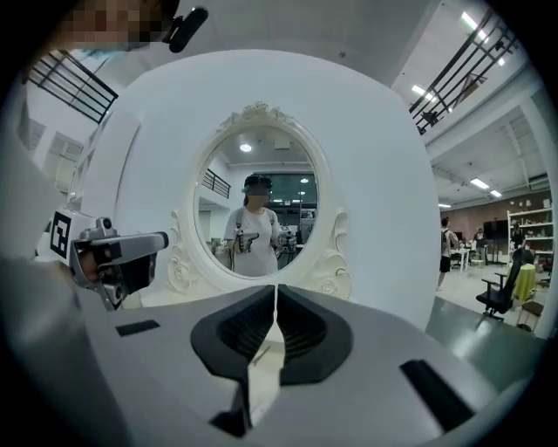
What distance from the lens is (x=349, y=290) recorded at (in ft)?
1.160

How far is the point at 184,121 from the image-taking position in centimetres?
46.4

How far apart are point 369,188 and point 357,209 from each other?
0.096m

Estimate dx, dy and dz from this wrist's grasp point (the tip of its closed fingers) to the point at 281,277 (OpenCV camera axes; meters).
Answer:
(0.009, 0.116, 0.273)

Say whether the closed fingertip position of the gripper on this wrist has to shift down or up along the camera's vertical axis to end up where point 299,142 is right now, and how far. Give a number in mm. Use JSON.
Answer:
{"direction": "up", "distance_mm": 334}

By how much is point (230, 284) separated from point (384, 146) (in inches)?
30.12

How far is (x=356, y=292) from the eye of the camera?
370 mm

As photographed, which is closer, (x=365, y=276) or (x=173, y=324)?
(x=173, y=324)

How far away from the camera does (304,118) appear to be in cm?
40.9

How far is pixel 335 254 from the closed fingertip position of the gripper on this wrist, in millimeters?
312

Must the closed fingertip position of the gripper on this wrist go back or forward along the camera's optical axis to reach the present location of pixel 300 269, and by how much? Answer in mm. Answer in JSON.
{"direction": "forward", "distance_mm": 270}

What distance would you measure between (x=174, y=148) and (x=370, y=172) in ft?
2.645

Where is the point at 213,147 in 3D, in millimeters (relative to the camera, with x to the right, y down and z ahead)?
(-262, -286, 443)

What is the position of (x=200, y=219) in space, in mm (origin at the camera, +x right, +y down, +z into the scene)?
(-303, -7, 458)

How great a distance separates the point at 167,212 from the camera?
1.397 feet

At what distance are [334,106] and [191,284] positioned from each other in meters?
0.884

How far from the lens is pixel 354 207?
0.379 m

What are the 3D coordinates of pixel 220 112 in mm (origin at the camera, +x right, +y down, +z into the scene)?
(-261, -473, 444)

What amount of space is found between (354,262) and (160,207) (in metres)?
0.748

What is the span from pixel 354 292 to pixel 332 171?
402 mm

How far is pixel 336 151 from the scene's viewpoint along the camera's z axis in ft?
1.299

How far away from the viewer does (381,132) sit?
0.408 m

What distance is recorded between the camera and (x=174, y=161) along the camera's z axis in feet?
1.456

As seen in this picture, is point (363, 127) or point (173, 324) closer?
point (173, 324)
